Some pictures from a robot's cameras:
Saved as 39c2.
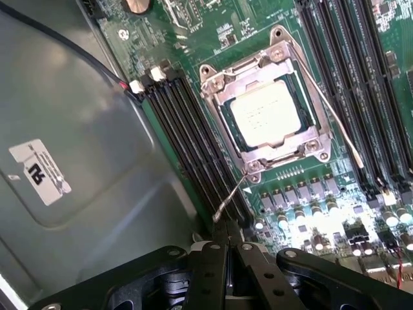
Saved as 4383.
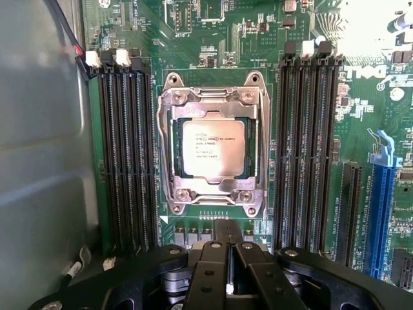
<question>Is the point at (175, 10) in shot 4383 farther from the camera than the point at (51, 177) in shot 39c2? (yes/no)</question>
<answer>Yes</answer>
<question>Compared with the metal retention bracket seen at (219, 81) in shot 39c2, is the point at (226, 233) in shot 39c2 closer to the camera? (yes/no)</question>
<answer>Yes</answer>
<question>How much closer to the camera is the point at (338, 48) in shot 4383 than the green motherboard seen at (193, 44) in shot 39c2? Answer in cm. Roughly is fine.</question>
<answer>4 cm</answer>
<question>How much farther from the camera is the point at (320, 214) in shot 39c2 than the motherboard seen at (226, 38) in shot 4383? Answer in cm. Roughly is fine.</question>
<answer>3 cm</answer>
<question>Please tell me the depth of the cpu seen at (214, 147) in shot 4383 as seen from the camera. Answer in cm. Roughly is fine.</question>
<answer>Approx. 18 cm</answer>
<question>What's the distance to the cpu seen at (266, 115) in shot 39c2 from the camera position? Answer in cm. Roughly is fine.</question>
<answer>Approx. 18 cm</answer>
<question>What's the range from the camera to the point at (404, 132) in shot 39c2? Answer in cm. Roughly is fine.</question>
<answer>Approx. 17 cm</answer>
